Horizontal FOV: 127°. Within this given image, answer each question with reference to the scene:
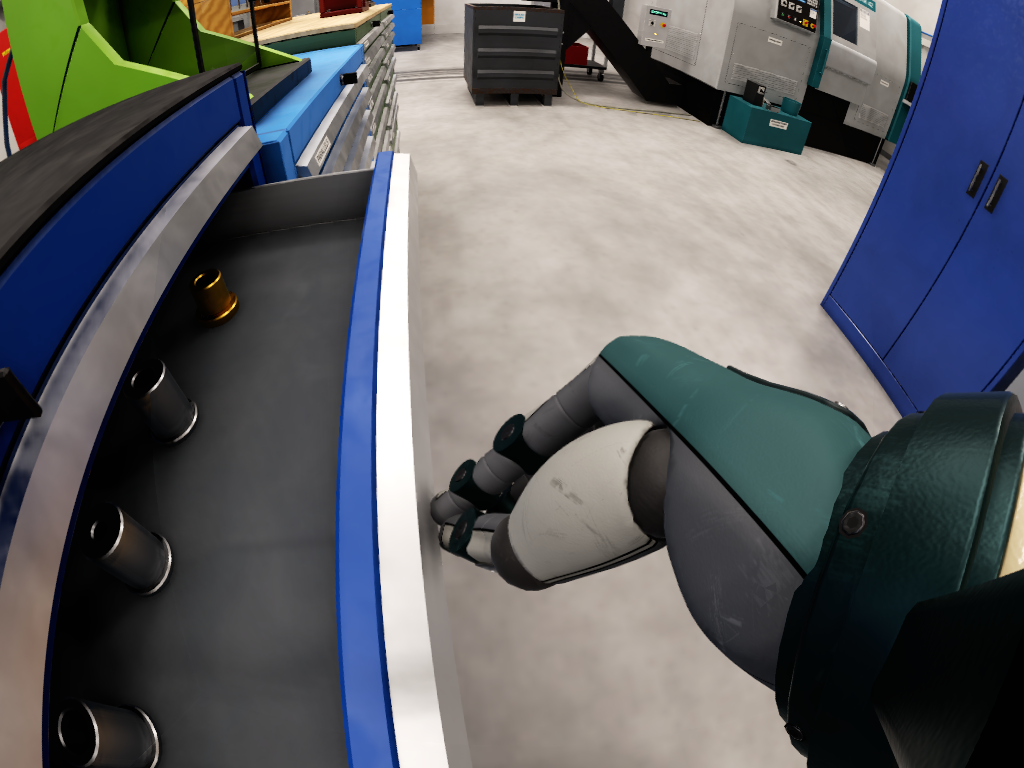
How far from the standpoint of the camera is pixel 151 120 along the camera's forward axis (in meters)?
0.180

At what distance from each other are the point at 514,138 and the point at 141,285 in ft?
11.831

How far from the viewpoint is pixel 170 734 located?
0.415 feet

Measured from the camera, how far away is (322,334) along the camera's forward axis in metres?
0.299

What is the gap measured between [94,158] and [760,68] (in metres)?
5.524

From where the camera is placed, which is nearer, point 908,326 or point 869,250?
point 908,326

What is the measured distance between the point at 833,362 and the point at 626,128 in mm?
2970

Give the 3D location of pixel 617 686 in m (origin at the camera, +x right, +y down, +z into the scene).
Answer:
(0.263, 0.754, 0.957)

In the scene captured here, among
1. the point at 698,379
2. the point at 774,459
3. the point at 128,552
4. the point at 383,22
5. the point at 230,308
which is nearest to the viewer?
the point at 774,459

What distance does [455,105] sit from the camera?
12.804ft

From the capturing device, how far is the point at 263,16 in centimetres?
143.6

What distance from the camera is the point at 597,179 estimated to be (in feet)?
9.151

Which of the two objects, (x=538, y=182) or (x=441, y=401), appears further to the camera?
(x=538, y=182)

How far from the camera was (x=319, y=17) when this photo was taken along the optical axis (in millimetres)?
1292

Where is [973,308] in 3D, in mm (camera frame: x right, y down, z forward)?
(1805, -295, 1135)

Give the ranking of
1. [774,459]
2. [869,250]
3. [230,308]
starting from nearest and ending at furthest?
[774,459], [230,308], [869,250]

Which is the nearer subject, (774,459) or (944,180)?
(774,459)

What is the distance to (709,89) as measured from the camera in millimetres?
3933

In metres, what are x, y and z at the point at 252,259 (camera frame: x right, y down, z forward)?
(-0.234, -0.112, 0.360)

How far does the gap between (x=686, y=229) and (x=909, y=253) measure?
4.201 feet

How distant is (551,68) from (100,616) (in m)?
4.777

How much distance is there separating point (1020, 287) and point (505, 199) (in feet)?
8.441

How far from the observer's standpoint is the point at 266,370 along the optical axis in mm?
275
